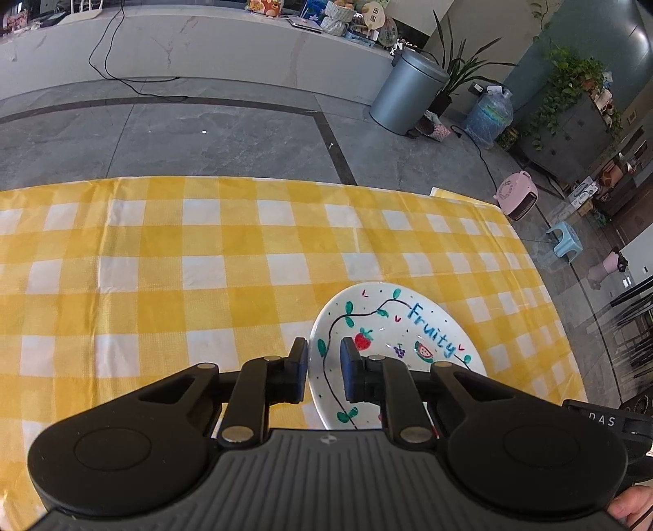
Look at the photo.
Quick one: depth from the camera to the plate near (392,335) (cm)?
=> 20.6 centimetres.
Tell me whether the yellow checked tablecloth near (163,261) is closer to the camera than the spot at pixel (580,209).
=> Yes.
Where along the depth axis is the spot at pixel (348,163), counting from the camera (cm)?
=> 105.4 centimetres.
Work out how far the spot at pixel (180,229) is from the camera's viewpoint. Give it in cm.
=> 20.8 centimetres.
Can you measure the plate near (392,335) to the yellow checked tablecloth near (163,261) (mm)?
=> 168 millimetres.
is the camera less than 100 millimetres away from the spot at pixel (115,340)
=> No.
